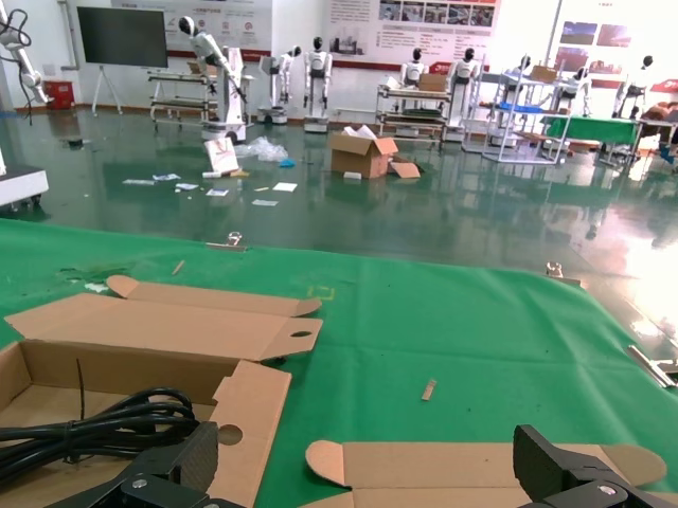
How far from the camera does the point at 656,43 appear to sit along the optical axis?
191.87 inches

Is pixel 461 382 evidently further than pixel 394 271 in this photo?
No

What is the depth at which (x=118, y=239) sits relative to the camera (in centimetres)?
75.0

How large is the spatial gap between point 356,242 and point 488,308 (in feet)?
7.284

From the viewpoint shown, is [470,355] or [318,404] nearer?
[318,404]

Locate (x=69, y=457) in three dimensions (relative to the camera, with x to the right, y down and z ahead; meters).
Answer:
(-0.219, 0.162, 0.331)

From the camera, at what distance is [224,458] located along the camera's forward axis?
0.284m

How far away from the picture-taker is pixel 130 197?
10.735 feet

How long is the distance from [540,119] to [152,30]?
549.0cm

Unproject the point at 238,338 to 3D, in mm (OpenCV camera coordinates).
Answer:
(-111, 88, 451)

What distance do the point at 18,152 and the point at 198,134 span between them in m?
2.027

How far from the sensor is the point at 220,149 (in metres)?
3.931

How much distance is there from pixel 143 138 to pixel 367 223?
11.650 ft

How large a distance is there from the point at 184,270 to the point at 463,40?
19.629ft

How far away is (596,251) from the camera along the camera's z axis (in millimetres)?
2934

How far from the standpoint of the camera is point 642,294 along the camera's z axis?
2.346 metres

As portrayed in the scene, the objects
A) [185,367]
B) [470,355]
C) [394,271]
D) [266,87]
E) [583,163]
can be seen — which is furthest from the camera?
[266,87]

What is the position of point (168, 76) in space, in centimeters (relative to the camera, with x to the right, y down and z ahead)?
(-242.5, -253.8, 579.6)

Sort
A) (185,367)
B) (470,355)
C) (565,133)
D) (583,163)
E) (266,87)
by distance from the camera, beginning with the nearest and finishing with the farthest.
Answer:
(185,367) → (470,355) → (565,133) → (583,163) → (266,87)

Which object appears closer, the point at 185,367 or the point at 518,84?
the point at 185,367

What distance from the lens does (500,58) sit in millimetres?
5454

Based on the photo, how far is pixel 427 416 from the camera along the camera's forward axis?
0.414 meters

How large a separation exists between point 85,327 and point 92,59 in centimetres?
712.4
